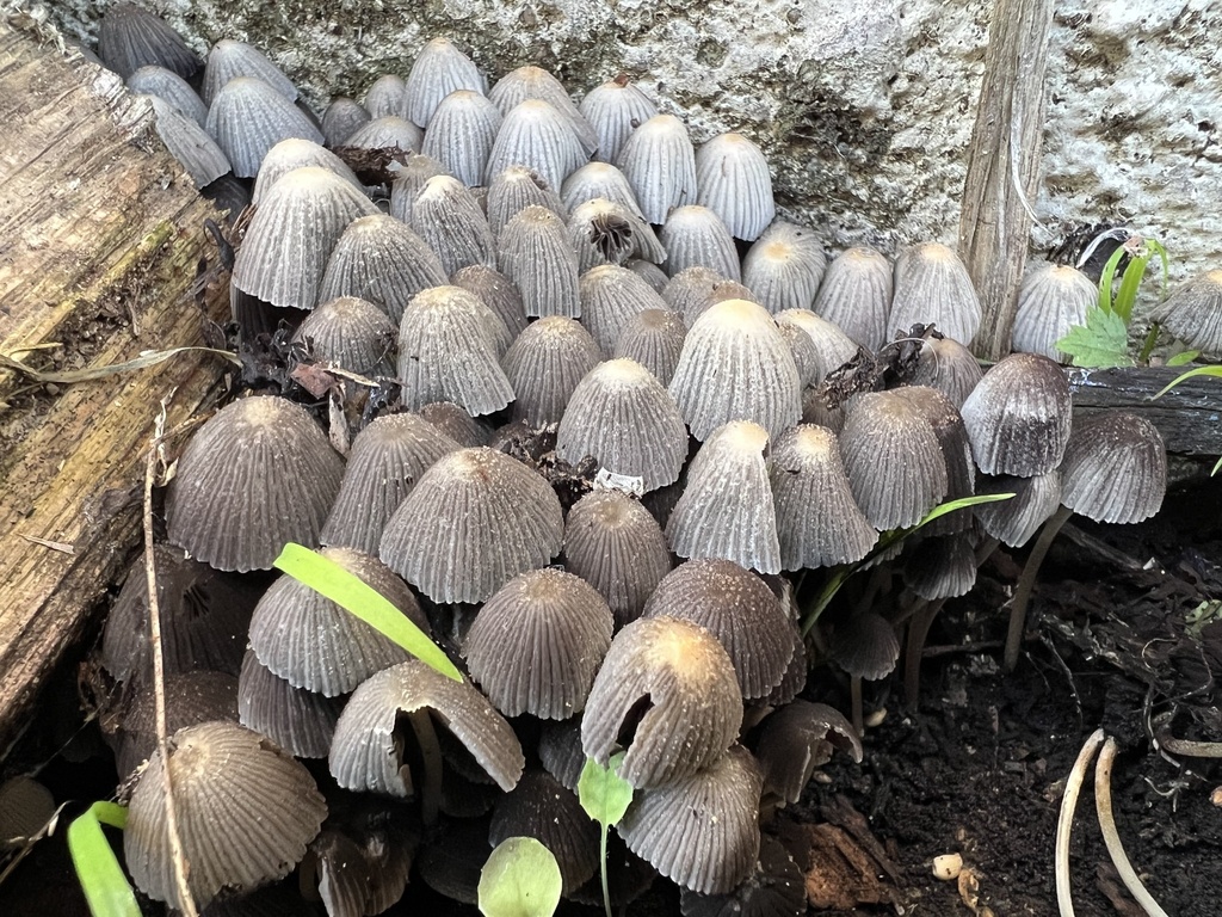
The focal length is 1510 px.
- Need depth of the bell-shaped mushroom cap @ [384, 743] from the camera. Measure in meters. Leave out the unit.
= 0.208
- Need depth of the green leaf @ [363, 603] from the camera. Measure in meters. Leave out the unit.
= 0.214
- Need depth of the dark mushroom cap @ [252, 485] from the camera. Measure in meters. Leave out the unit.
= 0.236
